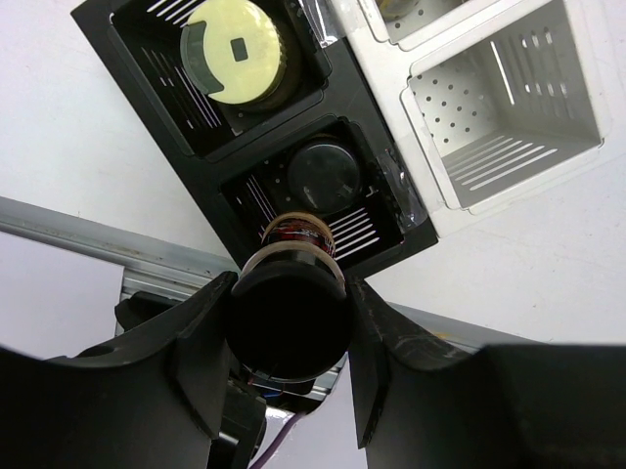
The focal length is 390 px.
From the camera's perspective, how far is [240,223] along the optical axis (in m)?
0.211

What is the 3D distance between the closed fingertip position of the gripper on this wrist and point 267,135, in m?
0.083

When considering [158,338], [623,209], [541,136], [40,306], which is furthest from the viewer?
[40,306]

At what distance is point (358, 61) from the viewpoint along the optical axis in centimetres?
18.3

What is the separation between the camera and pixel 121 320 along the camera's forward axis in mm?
372

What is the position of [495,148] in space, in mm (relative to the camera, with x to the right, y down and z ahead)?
(129, -61, 260)

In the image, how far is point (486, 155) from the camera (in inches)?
10.05

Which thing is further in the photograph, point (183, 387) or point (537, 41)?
point (537, 41)

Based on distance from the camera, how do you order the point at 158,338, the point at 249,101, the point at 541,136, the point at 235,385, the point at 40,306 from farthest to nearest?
the point at 40,306
the point at 235,385
the point at 541,136
the point at 249,101
the point at 158,338

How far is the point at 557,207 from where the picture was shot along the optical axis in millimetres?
339

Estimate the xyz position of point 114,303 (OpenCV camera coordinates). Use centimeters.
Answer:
(-18.8, 6.4, 37.6)

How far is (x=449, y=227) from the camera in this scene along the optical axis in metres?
0.210

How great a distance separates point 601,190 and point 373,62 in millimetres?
275

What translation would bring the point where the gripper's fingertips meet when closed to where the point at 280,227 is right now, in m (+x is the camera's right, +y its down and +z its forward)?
(-0.007, -0.022, 0.033)

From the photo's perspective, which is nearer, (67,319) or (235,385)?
(235,385)

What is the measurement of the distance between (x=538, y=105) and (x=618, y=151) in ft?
0.173

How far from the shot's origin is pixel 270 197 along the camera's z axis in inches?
12.05

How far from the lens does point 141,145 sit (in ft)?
1.065

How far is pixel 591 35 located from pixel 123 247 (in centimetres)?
37.5

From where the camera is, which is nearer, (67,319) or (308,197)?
(308,197)

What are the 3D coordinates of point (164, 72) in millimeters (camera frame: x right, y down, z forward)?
(-78, -92, 212)

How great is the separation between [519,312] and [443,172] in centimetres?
25.2

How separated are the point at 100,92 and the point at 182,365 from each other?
305 mm

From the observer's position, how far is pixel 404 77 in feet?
0.603

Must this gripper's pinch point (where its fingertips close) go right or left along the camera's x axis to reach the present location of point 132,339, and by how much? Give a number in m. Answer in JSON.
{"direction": "left", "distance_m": 0.032}

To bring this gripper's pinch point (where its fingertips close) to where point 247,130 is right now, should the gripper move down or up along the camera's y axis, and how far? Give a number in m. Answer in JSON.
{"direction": "up", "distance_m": 0.071}

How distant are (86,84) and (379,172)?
25.8 centimetres
